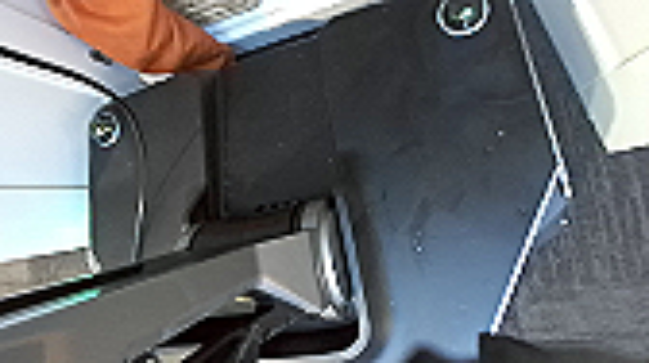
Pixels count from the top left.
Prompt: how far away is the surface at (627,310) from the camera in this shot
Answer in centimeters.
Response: 54.9 cm, roughly.

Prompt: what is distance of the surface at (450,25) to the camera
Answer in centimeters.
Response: Somewhere near 39.4 cm.

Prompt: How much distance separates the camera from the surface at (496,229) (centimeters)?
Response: That's 35.4 cm.

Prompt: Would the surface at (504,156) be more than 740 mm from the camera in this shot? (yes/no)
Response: no

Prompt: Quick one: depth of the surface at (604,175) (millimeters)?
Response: Its depth is about 559 mm.

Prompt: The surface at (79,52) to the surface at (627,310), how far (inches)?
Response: It comes to 41.7 in.

